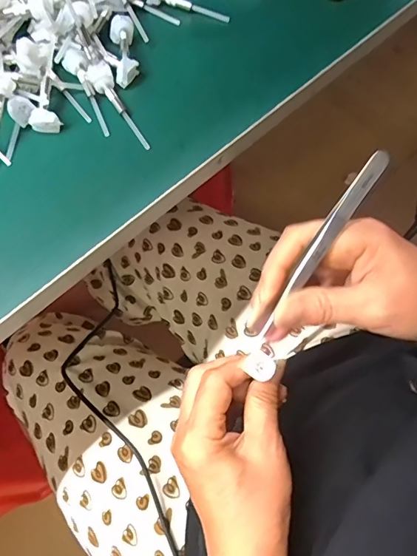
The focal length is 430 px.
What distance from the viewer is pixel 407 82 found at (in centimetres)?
114.1

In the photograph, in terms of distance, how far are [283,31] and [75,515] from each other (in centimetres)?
47.1

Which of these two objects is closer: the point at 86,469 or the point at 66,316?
the point at 86,469

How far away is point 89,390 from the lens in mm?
459

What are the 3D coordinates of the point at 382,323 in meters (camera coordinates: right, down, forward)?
(0.097, 0.025, 0.239)

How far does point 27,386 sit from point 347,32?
0.466 meters

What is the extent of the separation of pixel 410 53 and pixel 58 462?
1223 millimetres

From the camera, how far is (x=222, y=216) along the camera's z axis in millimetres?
543

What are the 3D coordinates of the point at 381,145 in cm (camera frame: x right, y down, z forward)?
(42.6, -32.8, 106.3)

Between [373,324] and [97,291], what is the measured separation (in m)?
0.501

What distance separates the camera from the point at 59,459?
0.440 meters

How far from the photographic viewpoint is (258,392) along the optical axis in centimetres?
27.6

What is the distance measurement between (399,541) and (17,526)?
0.864m

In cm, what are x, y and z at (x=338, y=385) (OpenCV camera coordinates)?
(10.5, 8.7, 34.7)

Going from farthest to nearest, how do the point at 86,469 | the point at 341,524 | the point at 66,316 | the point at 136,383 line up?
the point at 66,316, the point at 136,383, the point at 86,469, the point at 341,524

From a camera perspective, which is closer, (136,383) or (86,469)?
(86,469)

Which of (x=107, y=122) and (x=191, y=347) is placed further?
(x=191, y=347)

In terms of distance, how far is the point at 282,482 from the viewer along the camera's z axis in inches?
9.74

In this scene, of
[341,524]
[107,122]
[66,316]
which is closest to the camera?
[341,524]

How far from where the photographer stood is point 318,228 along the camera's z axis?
242 mm

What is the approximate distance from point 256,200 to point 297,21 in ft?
2.498

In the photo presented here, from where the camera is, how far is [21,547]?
2.753 feet

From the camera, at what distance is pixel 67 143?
0.297 metres
